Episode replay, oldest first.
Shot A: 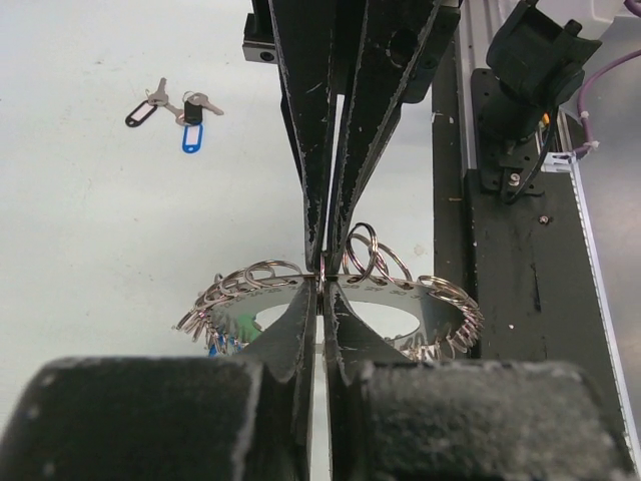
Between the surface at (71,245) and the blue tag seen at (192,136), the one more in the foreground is the surface at (71,245).
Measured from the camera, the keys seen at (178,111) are 49.5 cm away.
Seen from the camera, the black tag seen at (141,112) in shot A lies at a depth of 49.4 cm.
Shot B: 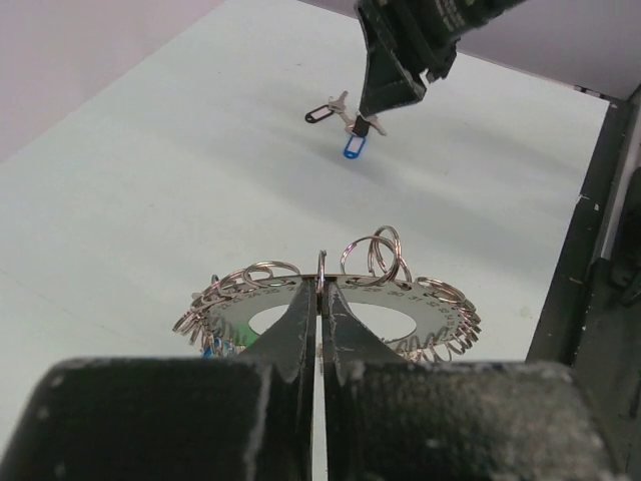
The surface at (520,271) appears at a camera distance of 44.5 cm.
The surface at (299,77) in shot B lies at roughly 62.5 cm from the camera.
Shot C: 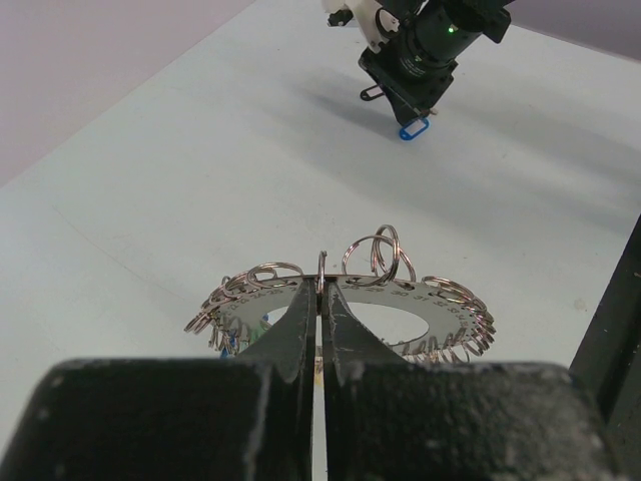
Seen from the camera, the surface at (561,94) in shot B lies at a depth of 60.5 cm.
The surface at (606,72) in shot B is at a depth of 63.1 cm.
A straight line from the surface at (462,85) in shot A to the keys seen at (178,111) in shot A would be 37.2 cm long.
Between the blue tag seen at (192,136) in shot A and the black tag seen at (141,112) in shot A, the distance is 8.2 cm.
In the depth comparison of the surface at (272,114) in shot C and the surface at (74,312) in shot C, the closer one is the surface at (74,312) in shot C.
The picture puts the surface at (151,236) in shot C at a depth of 47.2 cm.
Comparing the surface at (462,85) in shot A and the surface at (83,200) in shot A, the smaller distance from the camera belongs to the surface at (83,200) in shot A.
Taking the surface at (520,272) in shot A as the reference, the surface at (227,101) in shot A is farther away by 11.1 cm.
